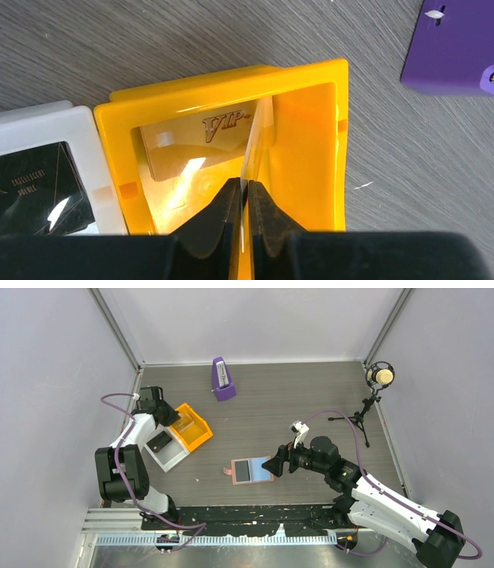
Determine whether the orange tray at pixel <319, 117> is positioned farther from the camera than the point at <397, 14>. nope
Measure the straight-line distance from the orange tray at pixel <319, 117> to the point at <106, 134>. Use centimeters. A rough figure will do. Leave out the unit. 11
Between the point at <147, 66> and the point at <487, 37>, which is at greater depth? point at <487, 37>
How far does the point at <220, 14> lie from the point of view of this shot? Use centimeters. A rough figure will do. Leave out the unit. 20
the point at <481, 70> or the point at <106, 134> nearer to camera point at <106, 134>
The point at <219, 158> — depth? Use centimeters. A rough figure will do. Leave out the unit. 21
